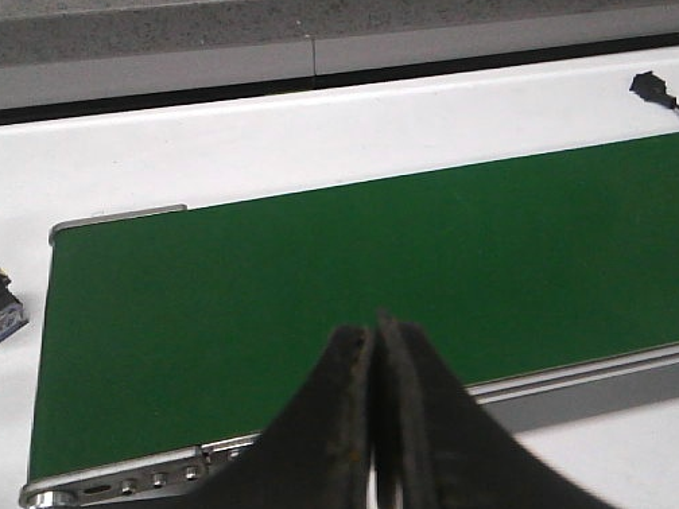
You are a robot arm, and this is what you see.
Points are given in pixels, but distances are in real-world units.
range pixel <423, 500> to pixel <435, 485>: 3 mm
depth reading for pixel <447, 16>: 538 mm
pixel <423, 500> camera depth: 72 mm
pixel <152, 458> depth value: 314 mm
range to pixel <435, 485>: 70 mm
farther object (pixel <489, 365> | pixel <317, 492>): pixel <489, 365>
